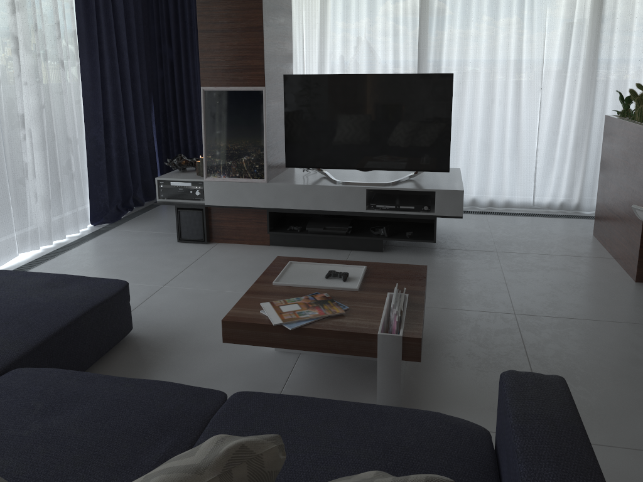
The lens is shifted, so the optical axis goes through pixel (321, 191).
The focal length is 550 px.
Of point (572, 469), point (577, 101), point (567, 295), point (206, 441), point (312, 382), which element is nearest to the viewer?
point (206, 441)

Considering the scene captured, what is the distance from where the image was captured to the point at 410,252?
4.09 meters

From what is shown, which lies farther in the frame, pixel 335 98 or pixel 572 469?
pixel 335 98

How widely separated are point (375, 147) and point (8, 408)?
2.91 meters

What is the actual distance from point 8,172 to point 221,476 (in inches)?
140

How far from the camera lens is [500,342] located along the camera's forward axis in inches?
108

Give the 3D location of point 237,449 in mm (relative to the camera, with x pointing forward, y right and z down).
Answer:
(1037, -158, 482)

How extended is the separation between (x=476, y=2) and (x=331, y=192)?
2.35 meters

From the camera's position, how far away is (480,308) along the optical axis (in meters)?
3.13

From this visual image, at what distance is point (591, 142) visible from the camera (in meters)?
5.02

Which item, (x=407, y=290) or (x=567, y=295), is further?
(x=567, y=295)

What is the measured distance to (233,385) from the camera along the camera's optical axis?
2.39 m

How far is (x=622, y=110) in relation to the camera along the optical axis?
4049 mm

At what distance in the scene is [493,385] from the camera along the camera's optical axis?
2376 millimetres

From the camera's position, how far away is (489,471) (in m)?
1.45

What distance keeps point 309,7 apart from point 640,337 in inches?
154

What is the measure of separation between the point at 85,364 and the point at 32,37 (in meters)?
2.66

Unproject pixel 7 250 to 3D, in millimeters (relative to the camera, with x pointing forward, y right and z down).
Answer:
(3890, -2200, 415)

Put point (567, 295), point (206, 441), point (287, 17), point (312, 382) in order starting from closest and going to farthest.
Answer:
point (206, 441) < point (312, 382) < point (567, 295) < point (287, 17)

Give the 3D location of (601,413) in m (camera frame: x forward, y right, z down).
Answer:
(2.18, 1.10, 0.87)

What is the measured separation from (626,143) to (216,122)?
287cm

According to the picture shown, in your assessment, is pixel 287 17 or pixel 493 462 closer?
pixel 493 462

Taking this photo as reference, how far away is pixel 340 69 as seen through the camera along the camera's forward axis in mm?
5388
